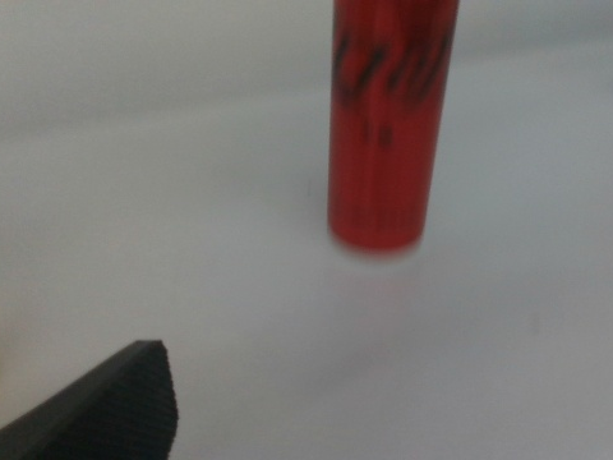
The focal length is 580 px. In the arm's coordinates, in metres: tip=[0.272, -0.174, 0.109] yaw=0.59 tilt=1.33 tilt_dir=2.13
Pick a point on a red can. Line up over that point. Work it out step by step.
Red can: pixel (391, 122)
Going straight down, the gripper lands: below the image
Gap right in the image ≈ 0.007 m
Gap up in the image ≈ 0.164 m
Image right, in the arm's axes = (cos(yaw), sin(yaw)) = (cos(0.59), sin(0.59)) = (0.831, 0.556)
Image up, in the arm's axes = (-sin(yaw), cos(yaw)) = (-0.556, 0.831)
Move = gap right × image right + gap up × image up = 0.007 × (0.831, 0.556) + 0.164 × (-0.556, 0.831) = (-0.085, 0.140) m
New position = tip + move = (0.272, -0.174) + (-0.085, 0.140) = (0.187, -0.034) m
Distance to move = √((-0.085)² + 0.140²) = 0.164 m
Already lined up (within 0.02 m)? 0.164 ≥ 0.02, so no
